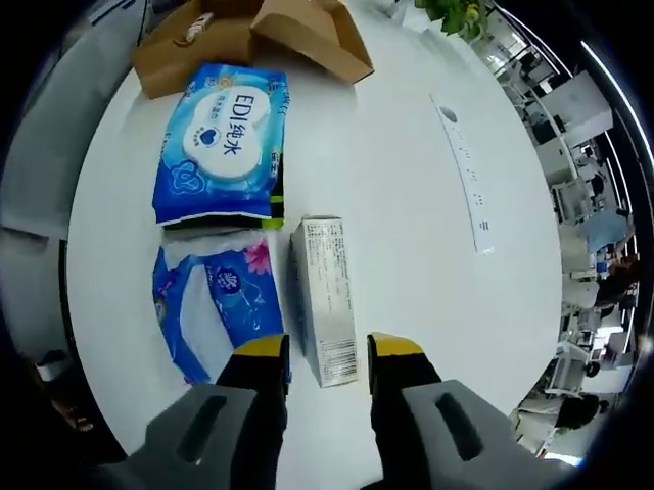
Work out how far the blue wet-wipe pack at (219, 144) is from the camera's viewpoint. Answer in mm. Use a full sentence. In this image, the depth of the blue wet-wipe pack at (219, 144) is roughly 150 mm.
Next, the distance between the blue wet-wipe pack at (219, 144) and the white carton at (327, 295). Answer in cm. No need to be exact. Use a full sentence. The Euclidean distance from the blue wet-wipe pack at (219, 144) to the white carton at (327, 295) measures 15 cm.
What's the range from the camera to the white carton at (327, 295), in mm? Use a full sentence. Looking through the camera, the white carton at (327, 295) is about 131 mm away.
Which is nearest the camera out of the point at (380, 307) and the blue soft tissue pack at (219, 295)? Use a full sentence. Of the point at (380, 307) and the blue soft tissue pack at (219, 295), the lower depth value goes to the blue soft tissue pack at (219, 295).
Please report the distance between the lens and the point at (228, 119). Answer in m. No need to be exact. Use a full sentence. The point at (228, 119) appears at a camera distance of 0.16 m.
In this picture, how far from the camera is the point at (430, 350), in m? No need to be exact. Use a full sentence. The point at (430, 350) has a depth from the camera of 0.21 m.
